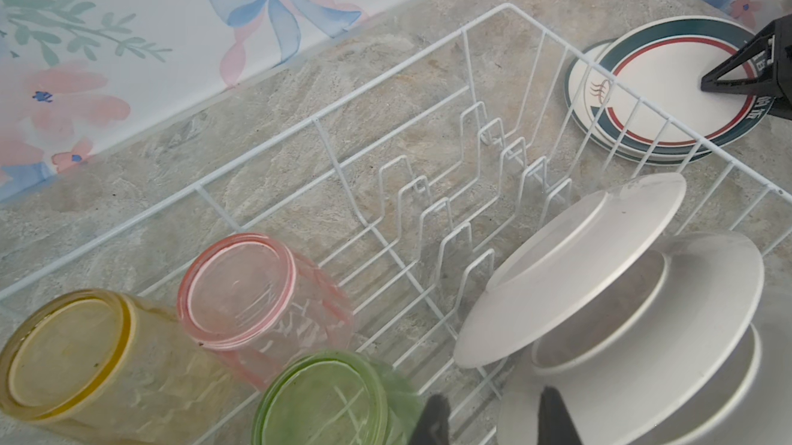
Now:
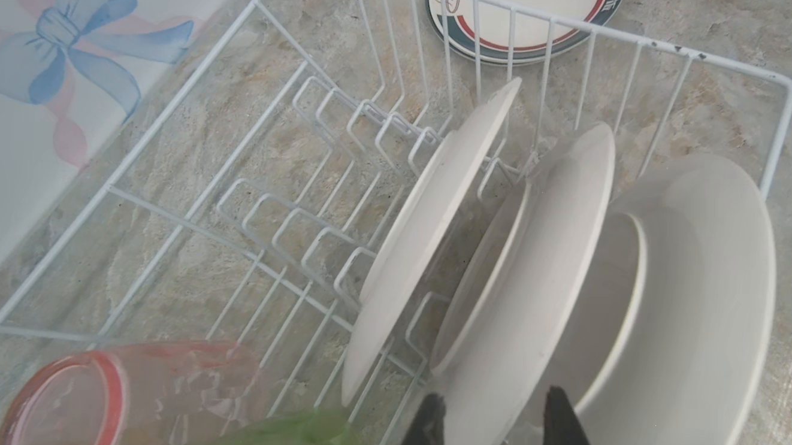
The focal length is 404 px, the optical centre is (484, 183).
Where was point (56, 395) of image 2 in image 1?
[237, 260]
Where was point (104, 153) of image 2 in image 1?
[256, 83]
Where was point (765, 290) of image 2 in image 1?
out of view
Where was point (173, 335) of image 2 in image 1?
hidden
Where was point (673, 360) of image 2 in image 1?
[784, 426]
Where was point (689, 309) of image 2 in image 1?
out of view
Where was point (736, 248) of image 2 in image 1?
out of view
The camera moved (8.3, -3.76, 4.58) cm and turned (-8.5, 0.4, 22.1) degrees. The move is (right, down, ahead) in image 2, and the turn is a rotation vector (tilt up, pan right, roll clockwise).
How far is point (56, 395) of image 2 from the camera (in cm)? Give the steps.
In image 1: (237, 260)
Lens distortion: small, but non-square pixels can throw off triangulation
Depth by eye: about 19.7 cm
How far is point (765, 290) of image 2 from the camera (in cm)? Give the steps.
In image 1: out of view, so can't triangulate
Depth by eye: about 11.5 cm
